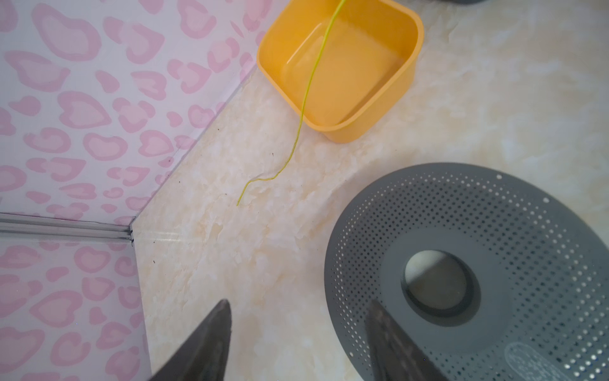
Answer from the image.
### To bring the dark grey round perforated disc located at 466,210 within the gripper's grasp, should the gripper travel toward the camera image's right side?
a: yes b: no
a: yes

### If someone looks at a mirrored copy of this photo, which side, left or right, should they search for the dark grey round perforated disc located at 466,210?
a: right b: left
b: left

